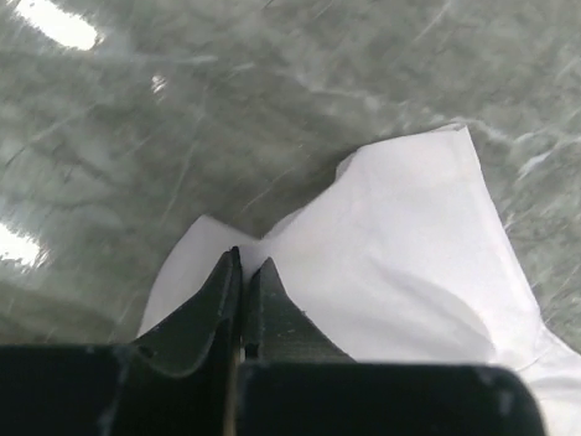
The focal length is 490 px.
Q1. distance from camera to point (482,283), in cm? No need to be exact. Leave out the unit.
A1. 26

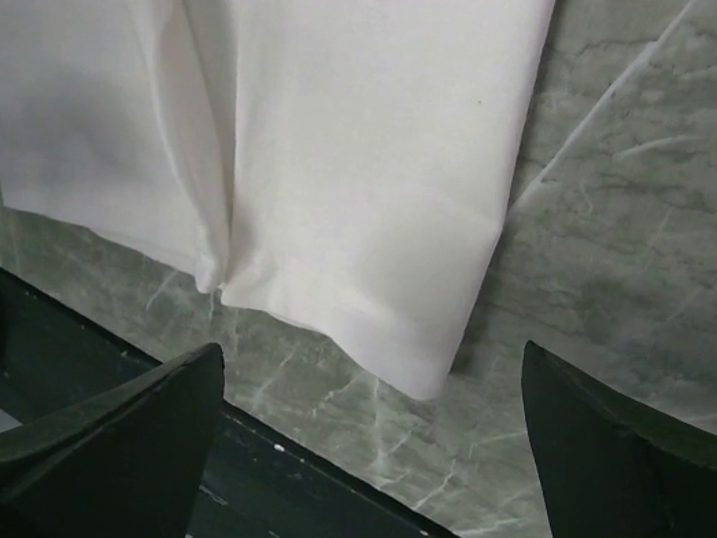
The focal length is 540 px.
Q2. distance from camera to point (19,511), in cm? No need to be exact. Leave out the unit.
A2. 7

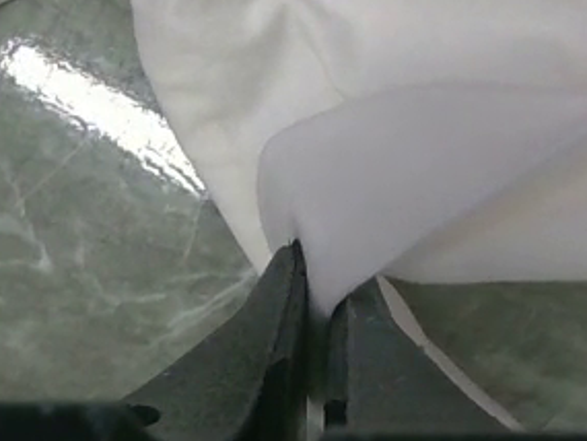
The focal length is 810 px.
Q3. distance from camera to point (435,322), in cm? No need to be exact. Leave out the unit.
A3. 26

